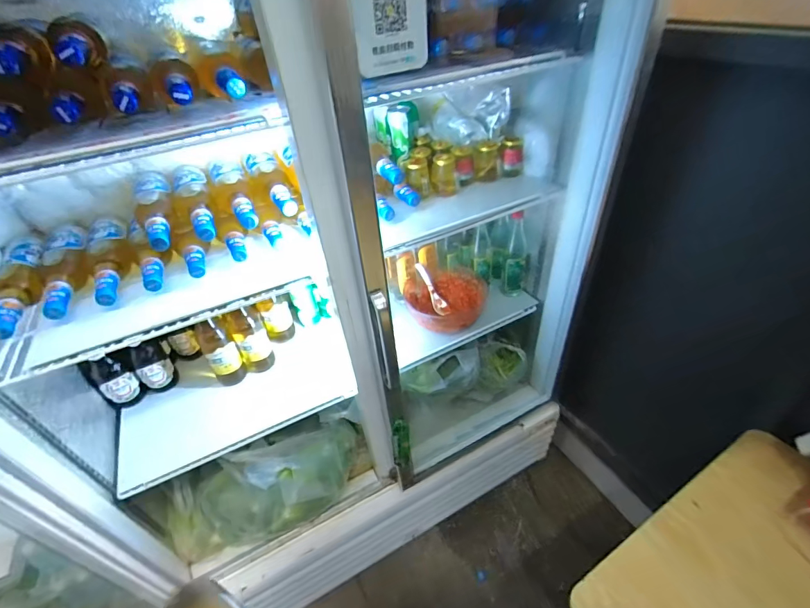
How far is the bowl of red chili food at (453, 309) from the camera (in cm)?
105.9
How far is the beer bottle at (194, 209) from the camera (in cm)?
74.6
